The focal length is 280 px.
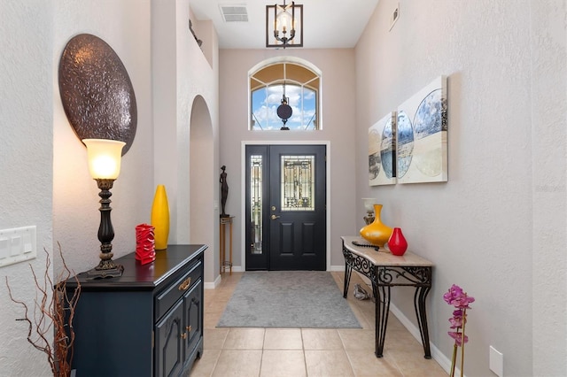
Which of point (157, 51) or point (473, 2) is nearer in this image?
point (473, 2)

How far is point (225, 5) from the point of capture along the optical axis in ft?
12.1

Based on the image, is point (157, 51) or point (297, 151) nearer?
point (157, 51)

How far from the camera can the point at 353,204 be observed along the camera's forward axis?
15.9ft

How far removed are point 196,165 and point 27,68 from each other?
121 inches

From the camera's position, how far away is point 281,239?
16.0 feet

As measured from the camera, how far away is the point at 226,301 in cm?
351

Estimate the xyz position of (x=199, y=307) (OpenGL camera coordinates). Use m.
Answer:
(-0.66, -0.94, -2.25)

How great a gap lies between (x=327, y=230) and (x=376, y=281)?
8.39ft

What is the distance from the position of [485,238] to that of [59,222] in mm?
2420

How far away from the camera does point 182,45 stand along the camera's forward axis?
2.78m

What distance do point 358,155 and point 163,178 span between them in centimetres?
315

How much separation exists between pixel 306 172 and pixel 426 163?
270cm

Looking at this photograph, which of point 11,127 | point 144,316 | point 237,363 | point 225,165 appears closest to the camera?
point 11,127

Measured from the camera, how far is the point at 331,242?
191 inches

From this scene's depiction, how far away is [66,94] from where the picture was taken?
1.54m

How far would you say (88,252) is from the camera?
1.72 metres

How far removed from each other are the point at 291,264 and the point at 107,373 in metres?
3.63

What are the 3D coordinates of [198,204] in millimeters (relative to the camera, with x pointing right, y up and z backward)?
(-1216, -233, -4047)

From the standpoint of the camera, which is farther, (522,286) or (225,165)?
(225,165)

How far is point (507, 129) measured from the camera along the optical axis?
1540 mm

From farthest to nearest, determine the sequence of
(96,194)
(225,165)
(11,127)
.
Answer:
1. (225,165)
2. (96,194)
3. (11,127)

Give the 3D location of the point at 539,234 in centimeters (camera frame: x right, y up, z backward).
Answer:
(102, -18, -113)
